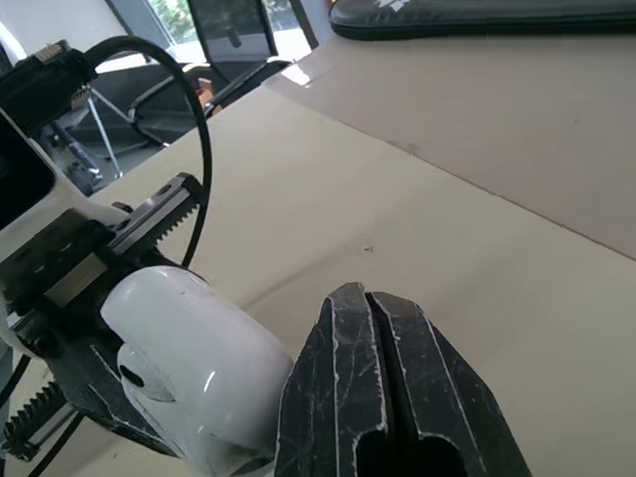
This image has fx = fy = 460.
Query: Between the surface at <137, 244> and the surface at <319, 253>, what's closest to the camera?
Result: The surface at <137, 244>.
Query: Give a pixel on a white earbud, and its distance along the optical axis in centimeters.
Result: This photo doesn't show any white earbud.
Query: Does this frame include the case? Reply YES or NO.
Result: YES.
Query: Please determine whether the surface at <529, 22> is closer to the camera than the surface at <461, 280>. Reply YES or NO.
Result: NO.
